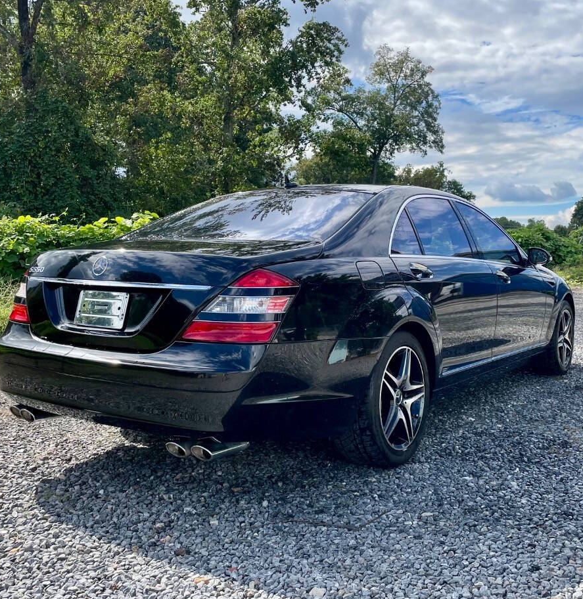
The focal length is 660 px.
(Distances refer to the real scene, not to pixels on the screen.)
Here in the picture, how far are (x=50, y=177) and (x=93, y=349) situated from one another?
22.7m

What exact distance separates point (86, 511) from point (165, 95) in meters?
27.7

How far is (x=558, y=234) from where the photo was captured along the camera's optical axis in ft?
82.6

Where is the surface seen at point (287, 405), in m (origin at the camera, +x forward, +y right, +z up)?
(2.91, -0.02, -0.47)

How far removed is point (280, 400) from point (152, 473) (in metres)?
1.00

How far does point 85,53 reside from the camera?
25.5 m

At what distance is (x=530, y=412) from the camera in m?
4.89

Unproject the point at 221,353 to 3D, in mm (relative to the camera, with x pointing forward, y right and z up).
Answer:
(2751, -293, -223)

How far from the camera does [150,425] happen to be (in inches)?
112

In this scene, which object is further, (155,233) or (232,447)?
(155,233)

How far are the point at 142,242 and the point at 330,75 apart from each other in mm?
30198

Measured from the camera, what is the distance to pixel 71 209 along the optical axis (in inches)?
943

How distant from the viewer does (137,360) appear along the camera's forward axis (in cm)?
283

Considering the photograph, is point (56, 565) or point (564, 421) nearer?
point (56, 565)

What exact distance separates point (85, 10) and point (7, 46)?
3.13 meters

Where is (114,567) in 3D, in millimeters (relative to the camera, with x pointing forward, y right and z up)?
(2522, -679, -1025)

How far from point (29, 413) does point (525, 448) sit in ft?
9.37

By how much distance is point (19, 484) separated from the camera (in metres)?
3.30

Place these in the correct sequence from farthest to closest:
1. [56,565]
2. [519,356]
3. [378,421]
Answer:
[519,356] > [378,421] > [56,565]

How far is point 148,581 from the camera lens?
2425 millimetres

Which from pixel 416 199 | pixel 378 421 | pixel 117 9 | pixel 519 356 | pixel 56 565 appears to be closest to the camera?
pixel 56 565

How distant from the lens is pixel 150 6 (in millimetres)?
27689

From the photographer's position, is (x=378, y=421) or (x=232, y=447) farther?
(x=378, y=421)
